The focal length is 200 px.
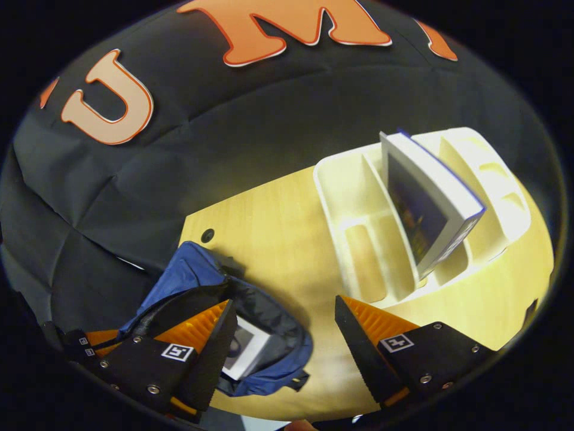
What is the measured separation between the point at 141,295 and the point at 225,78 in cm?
103.4

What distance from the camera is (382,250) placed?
1.135ft

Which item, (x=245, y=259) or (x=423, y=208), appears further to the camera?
(x=245, y=259)

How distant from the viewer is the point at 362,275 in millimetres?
334

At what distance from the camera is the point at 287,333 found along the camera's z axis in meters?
0.283

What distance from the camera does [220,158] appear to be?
47.7 centimetres

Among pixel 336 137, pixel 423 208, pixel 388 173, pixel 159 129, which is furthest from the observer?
pixel 336 137

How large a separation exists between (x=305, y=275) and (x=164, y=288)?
0.325 m

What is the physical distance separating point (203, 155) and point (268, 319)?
0.465m

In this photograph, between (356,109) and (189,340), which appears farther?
(356,109)

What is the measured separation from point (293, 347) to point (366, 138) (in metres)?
0.597

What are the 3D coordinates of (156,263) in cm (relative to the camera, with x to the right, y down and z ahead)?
(-54.4, 22.4, 64.4)

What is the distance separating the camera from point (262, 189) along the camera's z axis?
0.617 meters

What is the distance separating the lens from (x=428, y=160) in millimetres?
144

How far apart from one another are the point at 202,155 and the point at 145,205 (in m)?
0.306

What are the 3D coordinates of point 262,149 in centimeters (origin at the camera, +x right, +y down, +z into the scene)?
(-6.2, -20.0, 48.0)

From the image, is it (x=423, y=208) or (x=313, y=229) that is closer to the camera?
(x=423, y=208)

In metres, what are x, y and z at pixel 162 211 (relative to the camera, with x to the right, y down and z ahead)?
(-0.448, -0.021, 0.591)

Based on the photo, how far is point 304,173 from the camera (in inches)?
23.08

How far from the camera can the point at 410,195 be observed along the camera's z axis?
0.190 meters

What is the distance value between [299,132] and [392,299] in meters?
0.471

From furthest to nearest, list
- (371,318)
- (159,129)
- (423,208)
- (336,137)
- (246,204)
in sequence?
1. (246,204)
2. (336,137)
3. (159,129)
4. (423,208)
5. (371,318)

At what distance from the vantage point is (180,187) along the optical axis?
0.523 metres
